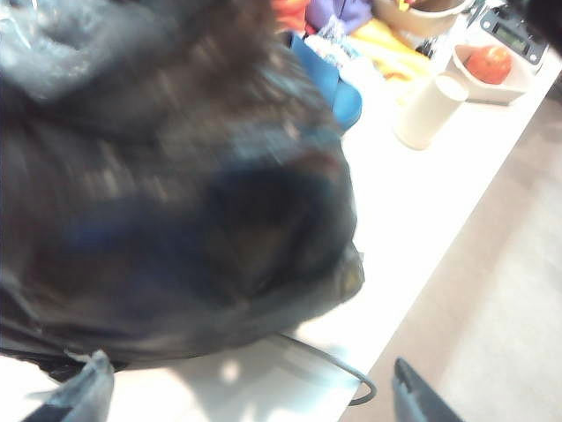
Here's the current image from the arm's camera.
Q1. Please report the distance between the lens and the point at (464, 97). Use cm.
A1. Around 56.0 cm.

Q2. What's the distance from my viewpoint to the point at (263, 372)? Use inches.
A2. Roughly 15.3 in from the viewpoint.

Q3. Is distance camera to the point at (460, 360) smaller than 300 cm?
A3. Yes

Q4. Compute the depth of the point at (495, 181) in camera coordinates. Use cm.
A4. Estimated at 194.5 cm.

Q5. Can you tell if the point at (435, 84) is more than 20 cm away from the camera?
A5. Yes

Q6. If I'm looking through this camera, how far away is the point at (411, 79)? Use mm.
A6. It's roughly 665 mm from the lens.

